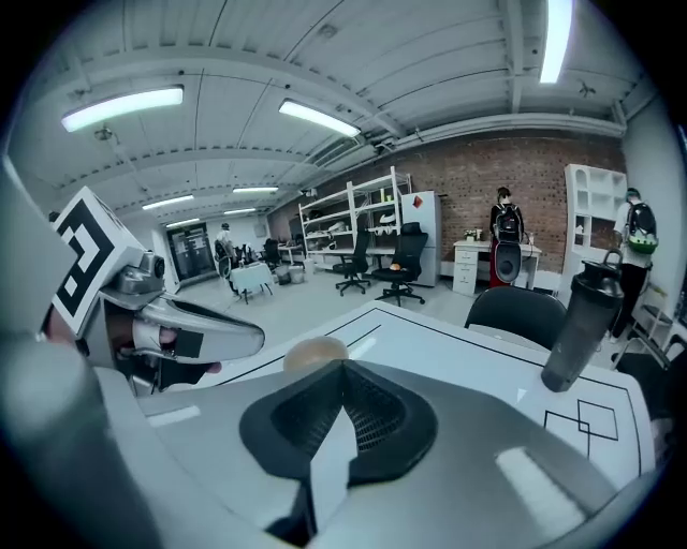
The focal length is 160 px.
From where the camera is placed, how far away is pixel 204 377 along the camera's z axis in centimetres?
27.7

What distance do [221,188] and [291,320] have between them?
4.197 metres

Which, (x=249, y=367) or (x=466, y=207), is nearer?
(x=249, y=367)

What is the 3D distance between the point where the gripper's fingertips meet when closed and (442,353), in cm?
31.0

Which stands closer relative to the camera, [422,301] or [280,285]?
[422,301]

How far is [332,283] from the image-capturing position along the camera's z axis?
3402mm

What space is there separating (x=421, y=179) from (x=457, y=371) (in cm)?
324.0

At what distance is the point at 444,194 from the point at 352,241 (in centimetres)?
220.0

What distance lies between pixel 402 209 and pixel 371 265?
1.539 meters

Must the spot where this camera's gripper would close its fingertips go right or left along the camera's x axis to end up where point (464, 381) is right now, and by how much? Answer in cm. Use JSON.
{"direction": "right", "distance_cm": 22.1}

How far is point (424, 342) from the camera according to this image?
34.1 cm

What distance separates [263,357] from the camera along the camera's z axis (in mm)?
353

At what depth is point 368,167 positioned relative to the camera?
3.154 meters

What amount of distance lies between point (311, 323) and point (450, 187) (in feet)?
10.019

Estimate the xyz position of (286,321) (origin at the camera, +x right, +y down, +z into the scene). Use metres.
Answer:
(-0.794, 0.597, 2.158)

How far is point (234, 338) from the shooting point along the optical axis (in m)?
0.112

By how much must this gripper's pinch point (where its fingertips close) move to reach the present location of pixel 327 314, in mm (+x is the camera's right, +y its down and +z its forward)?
(-202, 447, 2087)

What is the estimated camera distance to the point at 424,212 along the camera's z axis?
7.125 ft

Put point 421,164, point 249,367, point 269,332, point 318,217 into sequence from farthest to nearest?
point 318,217 → point 421,164 → point 269,332 → point 249,367

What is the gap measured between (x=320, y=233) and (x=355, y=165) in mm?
1805

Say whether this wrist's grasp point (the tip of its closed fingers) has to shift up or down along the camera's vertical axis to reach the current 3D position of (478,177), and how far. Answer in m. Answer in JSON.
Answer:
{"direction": "up", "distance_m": 1.633}

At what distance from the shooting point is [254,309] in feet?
8.726

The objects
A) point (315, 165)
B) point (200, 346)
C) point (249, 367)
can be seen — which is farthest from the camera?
point (315, 165)

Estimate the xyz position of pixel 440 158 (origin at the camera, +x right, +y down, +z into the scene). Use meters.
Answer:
(1.658, -2.049, 2.148)

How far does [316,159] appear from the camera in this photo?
3.013 m

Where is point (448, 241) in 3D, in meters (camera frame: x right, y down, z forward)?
(1.854, -0.647, 2.549)

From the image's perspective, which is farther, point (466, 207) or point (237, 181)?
point (237, 181)
